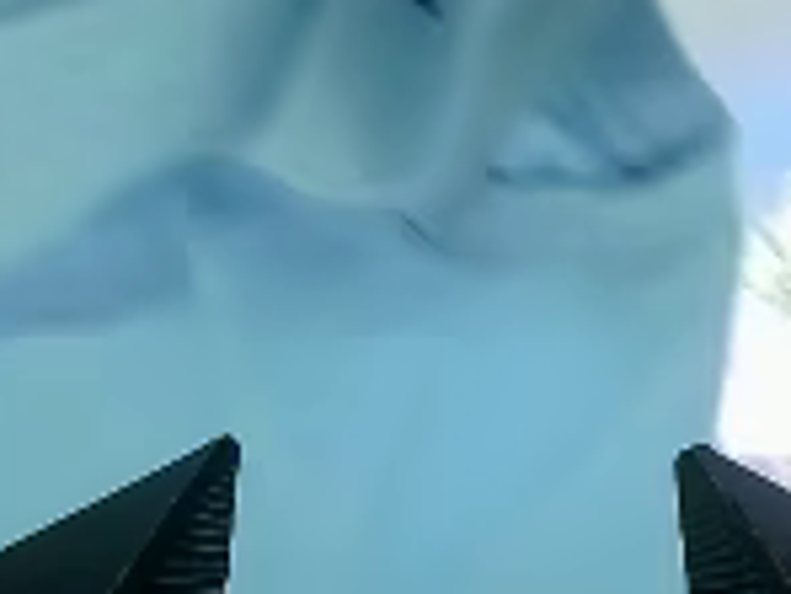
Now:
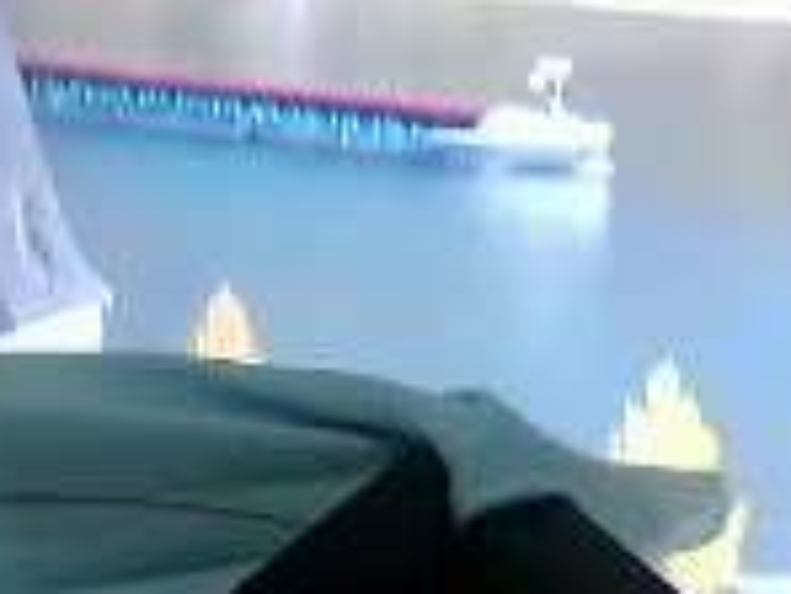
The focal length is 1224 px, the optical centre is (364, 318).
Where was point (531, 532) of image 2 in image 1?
on the gripper
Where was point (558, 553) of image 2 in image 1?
on the gripper
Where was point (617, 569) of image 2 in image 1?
on the gripper
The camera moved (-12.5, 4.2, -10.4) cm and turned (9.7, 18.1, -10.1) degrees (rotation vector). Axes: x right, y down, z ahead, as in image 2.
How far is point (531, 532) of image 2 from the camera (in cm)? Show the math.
Match in image 1: it moves with the camera, so can't triangulate
Depth: about 14.1 cm
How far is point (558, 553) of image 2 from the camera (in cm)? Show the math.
Match in image 1: it moves with the camera, so can't triangulate
Depth: about 13.4 cm
